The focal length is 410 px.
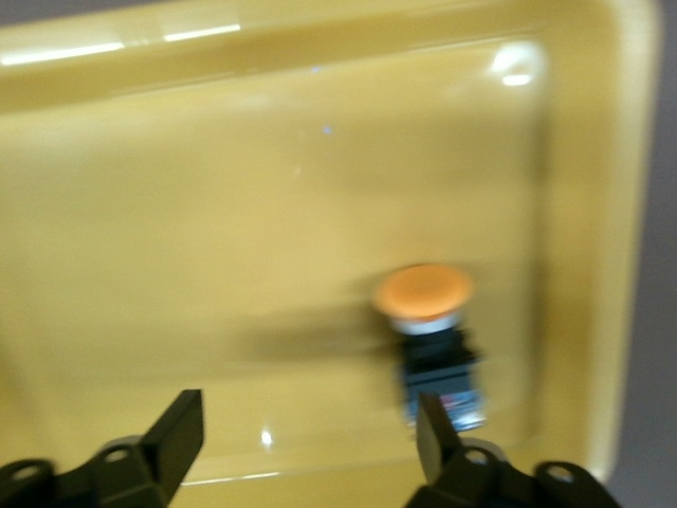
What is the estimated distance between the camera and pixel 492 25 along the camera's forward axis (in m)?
0.16

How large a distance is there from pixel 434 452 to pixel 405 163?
0.388 ft

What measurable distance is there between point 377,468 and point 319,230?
0.15 meters

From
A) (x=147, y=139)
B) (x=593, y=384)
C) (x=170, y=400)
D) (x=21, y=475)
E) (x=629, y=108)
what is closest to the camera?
(x=21, y=475)

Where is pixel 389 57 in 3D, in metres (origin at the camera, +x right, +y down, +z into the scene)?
(0.020, -0.082, 0.169)

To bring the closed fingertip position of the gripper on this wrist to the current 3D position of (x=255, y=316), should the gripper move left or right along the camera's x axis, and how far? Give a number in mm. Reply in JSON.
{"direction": "left", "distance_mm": 33}

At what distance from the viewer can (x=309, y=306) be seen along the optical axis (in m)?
0.21

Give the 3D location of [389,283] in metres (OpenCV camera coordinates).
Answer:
(0.023, 0.013, 0.194)

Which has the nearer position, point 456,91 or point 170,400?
point 456,91

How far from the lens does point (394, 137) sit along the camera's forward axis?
0.18m

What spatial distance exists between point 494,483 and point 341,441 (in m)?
0.15

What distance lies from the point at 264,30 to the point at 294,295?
4.64 inches

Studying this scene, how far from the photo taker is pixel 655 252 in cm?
19.9

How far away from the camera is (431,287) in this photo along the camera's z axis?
18.3cm

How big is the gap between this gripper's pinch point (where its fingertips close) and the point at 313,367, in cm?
5.6

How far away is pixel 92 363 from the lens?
218 millimetres

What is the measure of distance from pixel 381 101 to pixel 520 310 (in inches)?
4.94

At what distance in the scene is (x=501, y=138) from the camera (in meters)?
0.18

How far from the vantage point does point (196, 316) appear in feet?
0.68

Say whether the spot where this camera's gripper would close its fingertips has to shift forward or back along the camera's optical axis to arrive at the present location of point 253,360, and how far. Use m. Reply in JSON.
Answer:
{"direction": "forward", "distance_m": 0.054}

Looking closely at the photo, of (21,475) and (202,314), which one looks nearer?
(21,475)

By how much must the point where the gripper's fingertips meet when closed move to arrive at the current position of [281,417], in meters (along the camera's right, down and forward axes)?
(-0.023, 0.032, 0.067)

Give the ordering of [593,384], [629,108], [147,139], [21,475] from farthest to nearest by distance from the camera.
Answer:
1. [593,384]
2. [147,139]
3. [629,108]
4. [21,475]

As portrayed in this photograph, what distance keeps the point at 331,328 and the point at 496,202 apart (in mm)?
102

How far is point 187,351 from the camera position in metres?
0.21

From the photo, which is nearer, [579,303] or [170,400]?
[579,303]

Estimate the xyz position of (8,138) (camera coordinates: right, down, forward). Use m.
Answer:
(-0.147, -0.052, 0.179)
